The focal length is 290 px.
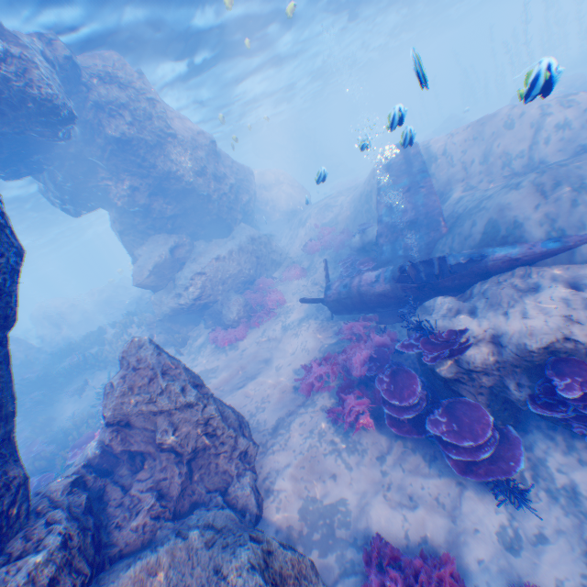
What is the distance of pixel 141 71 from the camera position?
48.7 feet

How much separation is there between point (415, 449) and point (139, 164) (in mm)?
15805

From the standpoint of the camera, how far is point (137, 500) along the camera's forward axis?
18.4 feet

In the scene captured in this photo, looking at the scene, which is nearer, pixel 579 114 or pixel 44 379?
pixel 579 114

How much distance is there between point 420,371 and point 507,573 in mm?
4049

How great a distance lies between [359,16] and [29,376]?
34.9 metres

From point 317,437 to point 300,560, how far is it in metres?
3.22

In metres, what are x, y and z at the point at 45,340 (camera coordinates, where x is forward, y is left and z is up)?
(33.28, 28.13, -5.36)

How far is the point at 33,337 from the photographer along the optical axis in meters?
72.3

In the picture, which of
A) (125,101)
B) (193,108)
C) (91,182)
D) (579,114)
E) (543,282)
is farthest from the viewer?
(193,108)

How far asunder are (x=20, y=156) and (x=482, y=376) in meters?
16.0

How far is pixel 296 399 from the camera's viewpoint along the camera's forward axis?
913cm

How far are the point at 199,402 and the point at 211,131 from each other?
35063 millimetres

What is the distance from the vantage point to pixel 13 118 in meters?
8.12

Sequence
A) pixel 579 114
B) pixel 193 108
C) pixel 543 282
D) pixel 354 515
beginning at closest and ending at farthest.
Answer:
pixel 354 515
pixel 543 282
pixel 579 114
pixel 193 108

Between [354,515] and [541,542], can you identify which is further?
[354,515]

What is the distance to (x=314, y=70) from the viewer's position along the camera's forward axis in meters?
31.9

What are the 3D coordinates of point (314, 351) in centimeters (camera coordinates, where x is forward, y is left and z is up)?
(1089, -77, -216)

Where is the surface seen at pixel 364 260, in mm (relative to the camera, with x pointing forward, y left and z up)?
(12086, -2927, 1341)

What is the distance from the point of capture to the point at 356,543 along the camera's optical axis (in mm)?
5586

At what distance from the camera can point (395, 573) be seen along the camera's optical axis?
475 cm

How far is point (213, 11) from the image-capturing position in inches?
534

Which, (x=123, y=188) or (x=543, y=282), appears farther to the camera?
(x=123, y=188)
